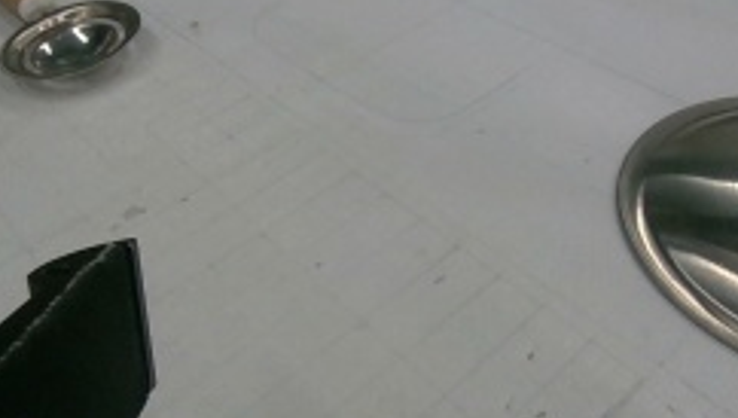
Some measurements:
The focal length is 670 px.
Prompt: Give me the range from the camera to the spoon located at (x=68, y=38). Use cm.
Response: Approx. 35.8 centimetres

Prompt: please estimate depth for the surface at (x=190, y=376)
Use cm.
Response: Approx. 21.4 centimetres

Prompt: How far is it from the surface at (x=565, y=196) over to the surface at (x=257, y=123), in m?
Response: Approx. 0.140 metres

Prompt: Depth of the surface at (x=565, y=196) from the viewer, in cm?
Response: Approx. 25.8 centimetres

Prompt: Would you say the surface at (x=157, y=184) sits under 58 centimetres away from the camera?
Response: Yep

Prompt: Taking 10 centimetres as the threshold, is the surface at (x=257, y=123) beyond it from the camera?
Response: Yep

